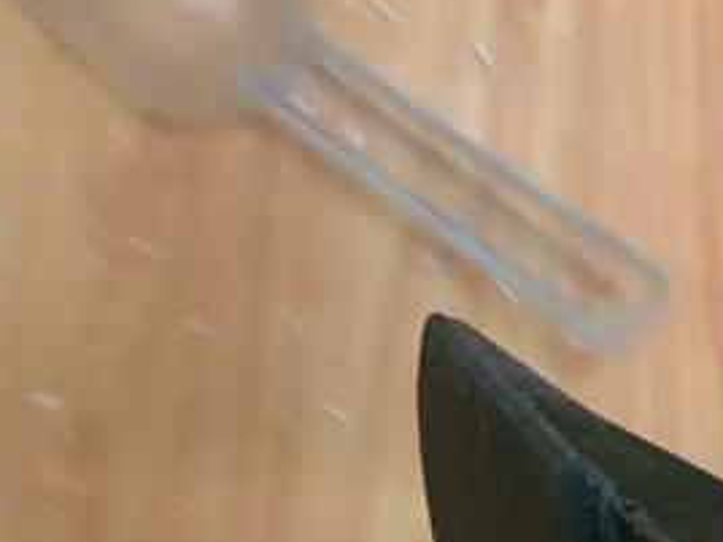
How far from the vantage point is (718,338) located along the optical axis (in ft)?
1.030

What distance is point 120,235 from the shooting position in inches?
12.71

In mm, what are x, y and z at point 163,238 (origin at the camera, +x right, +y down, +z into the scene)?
(-56, -9, 322)

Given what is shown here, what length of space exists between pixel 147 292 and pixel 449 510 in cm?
19.8

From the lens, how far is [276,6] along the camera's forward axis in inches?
11.67

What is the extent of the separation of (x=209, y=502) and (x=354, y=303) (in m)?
0.067

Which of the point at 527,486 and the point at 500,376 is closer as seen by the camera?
the point at 527,486

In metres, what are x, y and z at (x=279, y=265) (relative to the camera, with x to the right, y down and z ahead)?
(-0.023, -0.002, 0.320)

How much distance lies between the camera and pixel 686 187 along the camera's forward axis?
31.8 cm

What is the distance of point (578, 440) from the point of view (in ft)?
0.366

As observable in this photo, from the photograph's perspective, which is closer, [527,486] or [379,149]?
[527,486]

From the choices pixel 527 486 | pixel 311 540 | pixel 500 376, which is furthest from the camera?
pixel 311 540

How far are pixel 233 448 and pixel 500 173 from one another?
4.05 inches

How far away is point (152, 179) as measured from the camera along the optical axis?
32.4cm

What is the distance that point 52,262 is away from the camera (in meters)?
0.323

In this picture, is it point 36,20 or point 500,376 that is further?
point 36,20

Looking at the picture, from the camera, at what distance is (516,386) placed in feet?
0.414

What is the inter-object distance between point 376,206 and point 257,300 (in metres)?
0.041

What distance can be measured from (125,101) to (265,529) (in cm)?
12.5

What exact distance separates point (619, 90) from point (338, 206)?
8.0 cm

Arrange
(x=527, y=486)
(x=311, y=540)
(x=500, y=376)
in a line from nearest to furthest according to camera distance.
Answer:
1. (x=527, y=486)
2. (x=500, y=376)
3. (x=311, y=540)

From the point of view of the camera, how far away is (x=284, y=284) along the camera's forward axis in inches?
12.59

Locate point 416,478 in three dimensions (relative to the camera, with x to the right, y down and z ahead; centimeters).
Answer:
(1.3, 5.4, 31.3)
